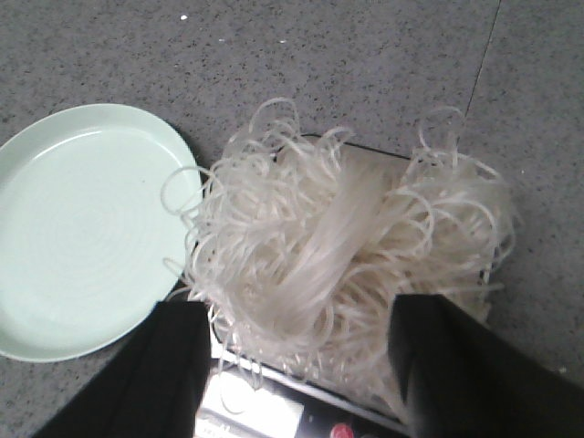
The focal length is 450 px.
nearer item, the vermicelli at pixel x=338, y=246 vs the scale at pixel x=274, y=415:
the vermicelli
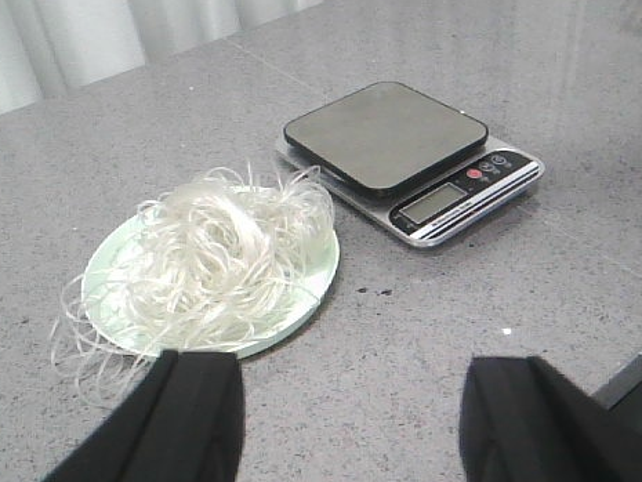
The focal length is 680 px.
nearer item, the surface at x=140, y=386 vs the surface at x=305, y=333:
the surface at x=140, y=386
